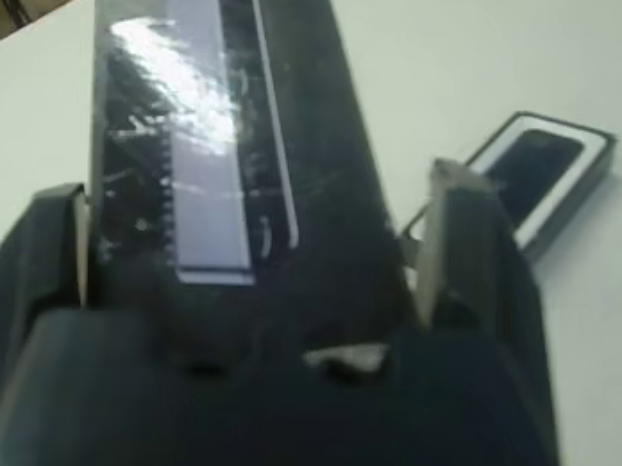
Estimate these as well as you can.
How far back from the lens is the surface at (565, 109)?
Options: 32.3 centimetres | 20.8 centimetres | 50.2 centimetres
32.3 centimetres
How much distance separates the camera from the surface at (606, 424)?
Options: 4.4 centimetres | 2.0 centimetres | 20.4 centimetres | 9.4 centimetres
20.4 centimetres
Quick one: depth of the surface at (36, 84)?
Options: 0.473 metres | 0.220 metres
0.473 metres
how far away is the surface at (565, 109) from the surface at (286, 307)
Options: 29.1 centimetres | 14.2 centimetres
29.1 centimetres
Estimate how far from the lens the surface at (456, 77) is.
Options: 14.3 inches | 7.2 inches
14.3 inches
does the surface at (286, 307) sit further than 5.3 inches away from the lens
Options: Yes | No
No
